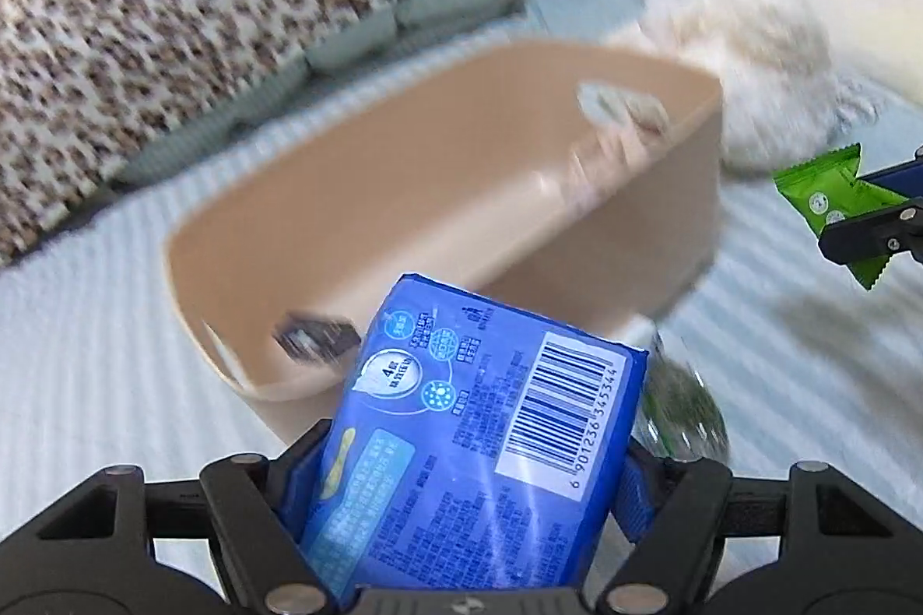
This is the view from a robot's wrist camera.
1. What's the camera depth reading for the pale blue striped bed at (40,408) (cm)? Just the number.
36.3
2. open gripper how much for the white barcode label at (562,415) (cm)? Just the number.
1.9
